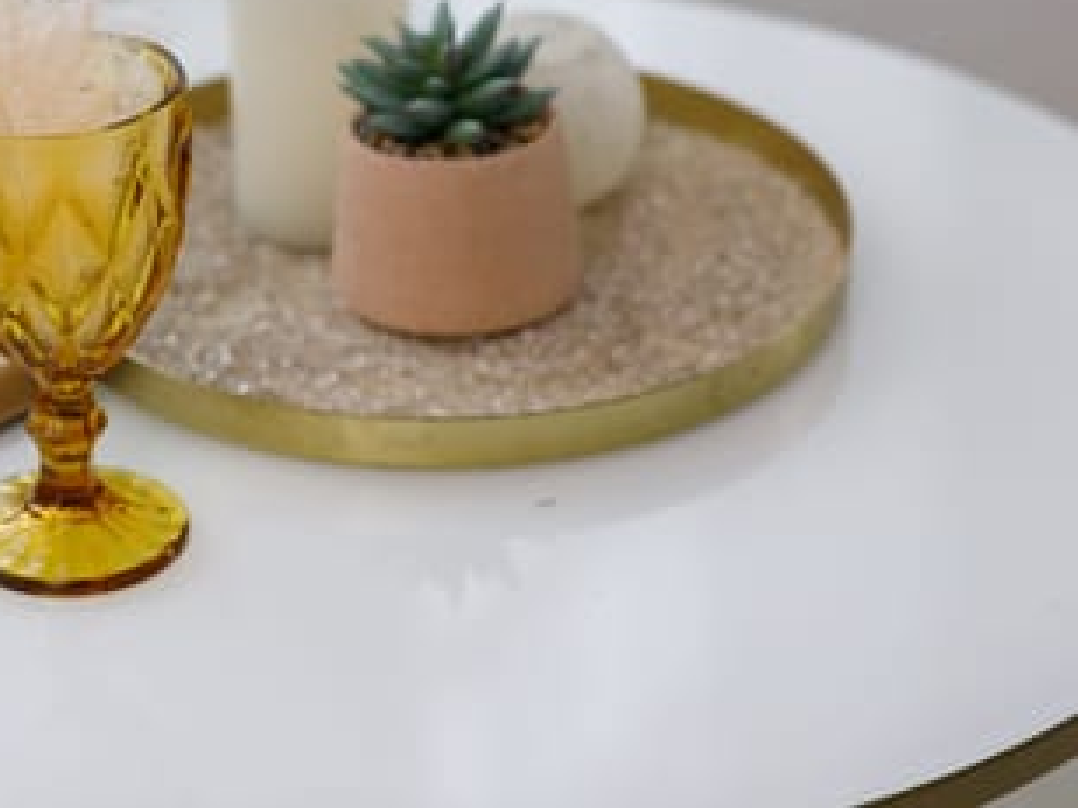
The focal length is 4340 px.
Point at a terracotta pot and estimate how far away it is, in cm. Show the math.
Position in the image: (456, 236)
Edge pixels: (334, 243), (575, 232)
Size in the image = √((575 − 334)² + (243 − 232)²) = 241 px
Real size ≈ 8.3 cm
Depth = focal length × real size ÷ size in the image = 4340 × 8.3 ÷ 241 = 149.5 cm
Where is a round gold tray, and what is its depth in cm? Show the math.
Position in the image: (442, 358)
Edge pixels: (120, 393), (841, 267)
Size in the image = √((841 − 120)² + (393 − 267)²) = 732 px
Real size ≈ 24.3 cm
Depth = focal length × real size ÷ size in the image = 4340 × 24.3 ÷ 732 = 144.1 cm
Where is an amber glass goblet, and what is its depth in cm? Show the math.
Position in the image: (64, 309)
Edge pixels: (64, 589), (106, 36)
Size in the image = √((106 − 64)² + (589 − 36)²) = 555 px
Real size ≈ 17.5 cm
Depth = focal length × real size ÷ size in the image = 4340 × 17.5 ÷ 555 = 136.8 cm
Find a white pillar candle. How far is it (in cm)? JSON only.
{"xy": [302, 12], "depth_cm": 155.7}
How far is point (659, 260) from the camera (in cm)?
154.7
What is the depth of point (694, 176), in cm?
161.2
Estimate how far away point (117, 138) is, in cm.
135.2
